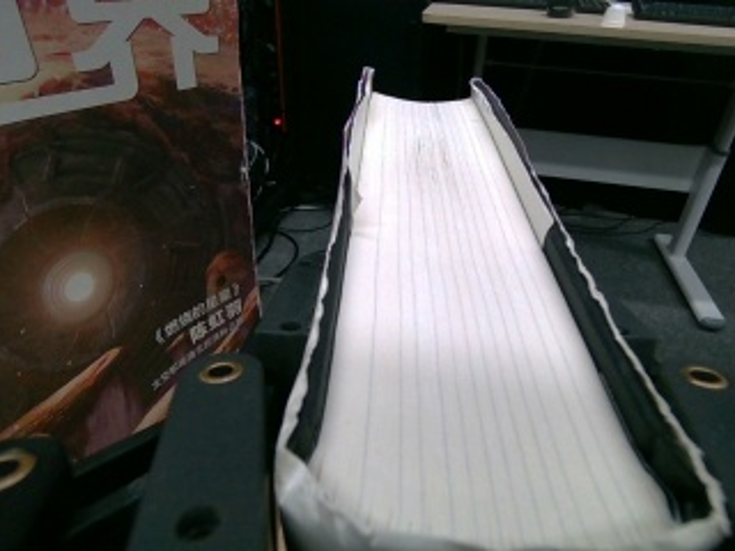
Q1. Is point (x=697, y=67) in front of the thick book at pixel (x=446, y=299), as seen from the camera?
A: No
B: Yes
A1. A

Q2. Of the brown-covered book at pixel (x=65, y=230) and point (x=359, y=474), which has the smaller depth?
A: the brown-covered book at pixel (x=65, y=230)
B: point (x=359, y=474)
A2. B

Q3. Let me check the distance from the brown-covered book at pixel (x=65, y=230) to the thick book at pixel (x=446, y=299).
A: 10.6 cm
B: 5.0 cm
A3. A

Q4. Checking: how far is point (x=228, y=53) from my camera right now?
A: 29.2 cm
B: 55.1 cm
C: 8.2 cm
D: 15.5 cm
A4. D

